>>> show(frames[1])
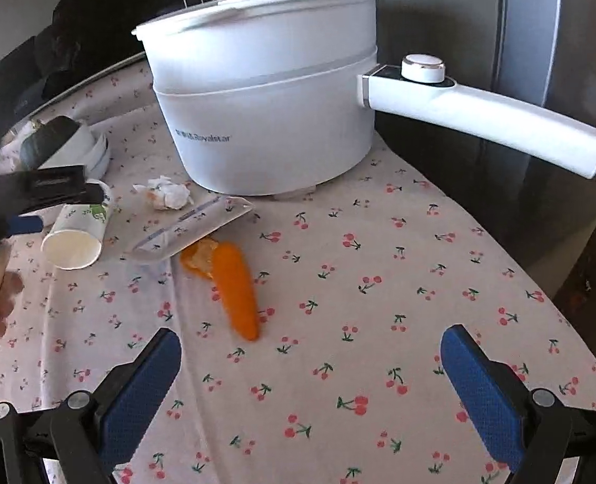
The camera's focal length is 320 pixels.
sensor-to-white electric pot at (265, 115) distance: 22.7 centimeters
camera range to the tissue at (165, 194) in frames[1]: 29.7 centimeters
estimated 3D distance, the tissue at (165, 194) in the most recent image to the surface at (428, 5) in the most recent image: 38.1 centimeters
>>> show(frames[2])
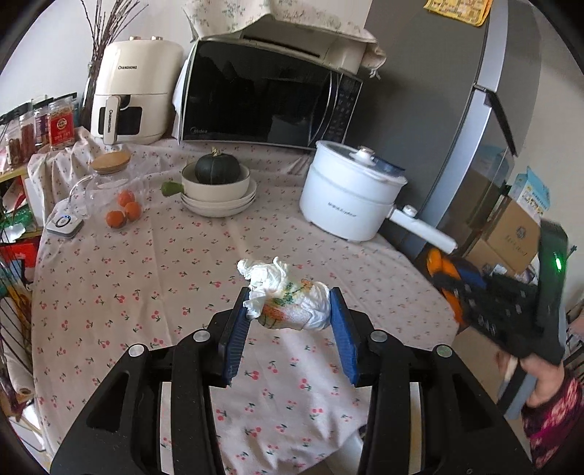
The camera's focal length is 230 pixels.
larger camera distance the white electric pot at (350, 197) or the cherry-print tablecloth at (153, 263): the white electric pot
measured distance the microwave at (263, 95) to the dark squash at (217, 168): 21.0 centimeters
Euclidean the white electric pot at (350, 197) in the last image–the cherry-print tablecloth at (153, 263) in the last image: 38.4 centimeters
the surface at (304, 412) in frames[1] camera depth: 16.5 centimeters
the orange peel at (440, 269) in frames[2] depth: 20.6 centimeters
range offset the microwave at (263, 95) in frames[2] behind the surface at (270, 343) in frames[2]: 17.3 centimeters
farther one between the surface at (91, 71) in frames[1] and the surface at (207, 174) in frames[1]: the surface at (91, 71) in frames[1]
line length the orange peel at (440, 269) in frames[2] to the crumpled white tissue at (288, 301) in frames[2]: 19.0 centimeters
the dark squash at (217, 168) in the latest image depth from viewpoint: 42.4 centimeters
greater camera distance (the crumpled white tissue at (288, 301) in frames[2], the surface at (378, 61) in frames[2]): the surface at (378, 61) in frames[2]
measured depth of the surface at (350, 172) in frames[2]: 41.8 centimeters
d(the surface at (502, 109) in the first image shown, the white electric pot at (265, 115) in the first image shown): 17.5 centimeters
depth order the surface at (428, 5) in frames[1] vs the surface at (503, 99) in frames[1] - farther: the surface at (428, 5) in frames[1]
